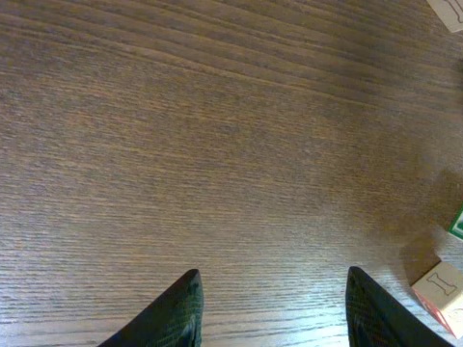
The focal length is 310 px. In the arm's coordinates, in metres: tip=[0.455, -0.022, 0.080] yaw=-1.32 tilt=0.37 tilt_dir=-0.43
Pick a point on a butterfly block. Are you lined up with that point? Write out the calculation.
Butterfly block: at (448, 292)
Going straight down, the gripper lands at: (238, 206)
Gap right in the image ≈ 0.135 m
Gap up in the image ≈ -0.061 m
Image right, in the arm's axes = (cos(yaw), sin(yaw)) = (cos(-1.32), sin(-1.32)) = (0.248, -0.969)
Image up, in the arm's axes = (-sin(yaw), cos(yaw)) = (0.969, 0.248)
Move = gap right × image right + gap up × image up = 0.135 × (0.248, -0.969) + (-0.061) × (0.969, 0.248) = (-0.026, -0.146) m
Goal = tip + move = (0.455, -0.022) + (-0.026, -0.146) = (0.429, -0.168) m
Length of the move = √((-0.026)² + (-0.146)²) = 0.148 m
Lined up (within 0.02 m)? 0.148 ≥ 0.02, so no
